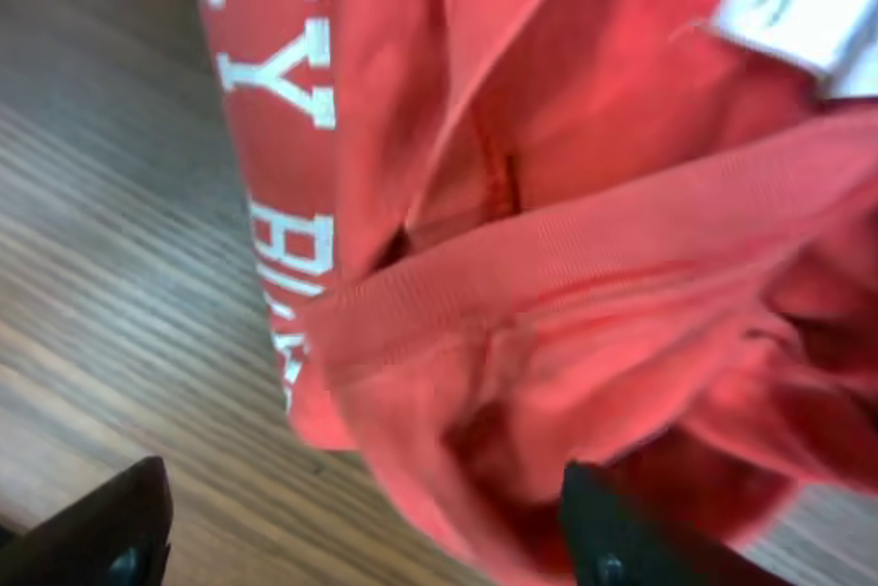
Lateral offset direction of the small white tag at pixel (802, 31) relative to the TCP: left or right?
A) right
B) left
A) right

How far does the hand have to reach forward to get level with the small white tag at pixel (802, 31)?
A) 0.9 cm
B) 4.0 cm
C) 1.9 cm
C) 1.9 cm

